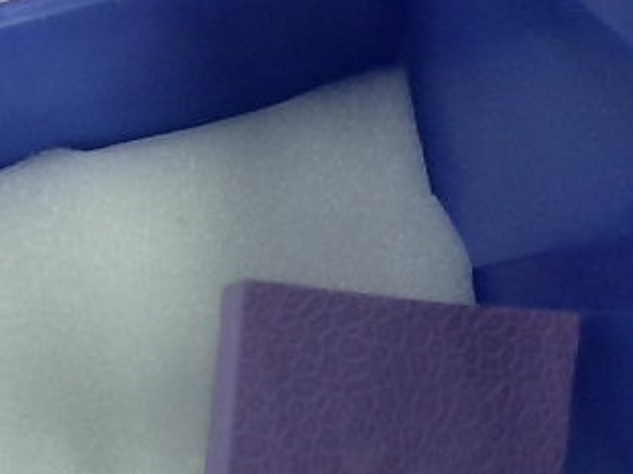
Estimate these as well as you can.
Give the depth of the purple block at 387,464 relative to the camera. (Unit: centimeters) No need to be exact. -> 16 centimeters, roughly.
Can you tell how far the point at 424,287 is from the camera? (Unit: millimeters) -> Around 228 millimeters.
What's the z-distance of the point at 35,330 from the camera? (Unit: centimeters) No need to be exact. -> About 21 centimeters from the camera.
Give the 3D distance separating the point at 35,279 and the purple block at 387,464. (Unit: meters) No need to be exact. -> Just about 0.10 meters.
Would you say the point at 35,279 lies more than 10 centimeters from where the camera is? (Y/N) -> Y
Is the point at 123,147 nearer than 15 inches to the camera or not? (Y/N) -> Y
